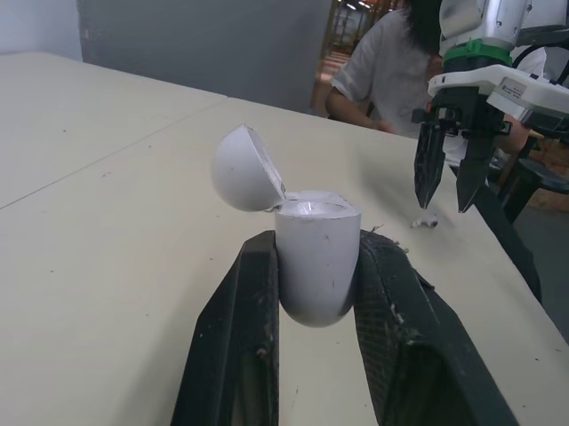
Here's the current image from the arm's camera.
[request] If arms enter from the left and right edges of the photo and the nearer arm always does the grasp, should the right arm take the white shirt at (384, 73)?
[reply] Yes
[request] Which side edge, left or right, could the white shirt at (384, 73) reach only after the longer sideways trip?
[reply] Left
